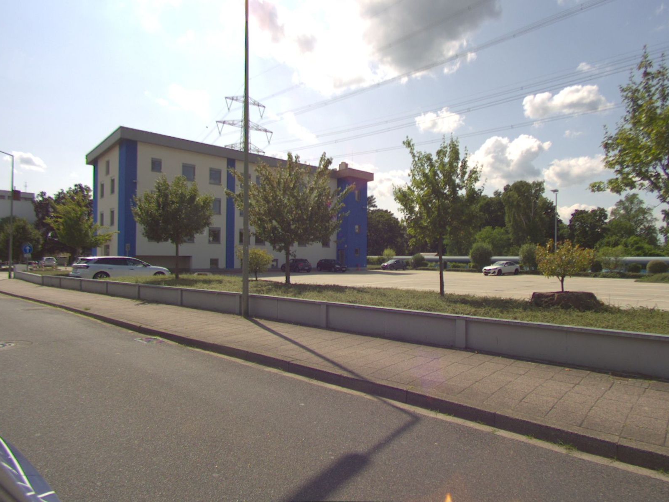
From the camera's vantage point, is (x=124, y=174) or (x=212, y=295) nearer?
(x=212, y=295)

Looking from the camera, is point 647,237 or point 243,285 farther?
point 647,237

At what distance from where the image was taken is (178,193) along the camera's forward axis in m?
15.7

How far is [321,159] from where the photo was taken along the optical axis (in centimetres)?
1348

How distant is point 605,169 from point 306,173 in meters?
9.55

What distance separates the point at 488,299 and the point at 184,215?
1238cm

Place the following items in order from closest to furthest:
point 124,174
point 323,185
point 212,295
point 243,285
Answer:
point 243,285
point 212,295
point 323,185
point 124,174

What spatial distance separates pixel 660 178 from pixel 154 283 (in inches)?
528

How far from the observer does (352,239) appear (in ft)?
178

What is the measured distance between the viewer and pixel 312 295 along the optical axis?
879 cm

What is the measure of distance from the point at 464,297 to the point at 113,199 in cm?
4081

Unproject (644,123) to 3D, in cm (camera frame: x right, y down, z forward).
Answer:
(517, -207, 684)

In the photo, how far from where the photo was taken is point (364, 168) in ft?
182

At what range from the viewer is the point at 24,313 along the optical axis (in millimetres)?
9335

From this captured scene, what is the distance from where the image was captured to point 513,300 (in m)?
6.49

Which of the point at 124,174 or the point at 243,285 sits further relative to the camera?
the point at 124,174

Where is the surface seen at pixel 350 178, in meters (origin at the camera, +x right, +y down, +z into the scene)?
(0.59, -2.60, 15.36)

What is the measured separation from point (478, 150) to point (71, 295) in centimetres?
1241

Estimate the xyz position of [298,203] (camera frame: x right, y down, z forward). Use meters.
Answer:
(-1.11, -1.41, 12.85)

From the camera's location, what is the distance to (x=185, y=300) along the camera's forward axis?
10.9 meters

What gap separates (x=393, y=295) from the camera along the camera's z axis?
290 inches

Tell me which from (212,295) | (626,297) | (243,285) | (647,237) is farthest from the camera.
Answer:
(647,237)

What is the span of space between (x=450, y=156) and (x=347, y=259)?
44175 mm
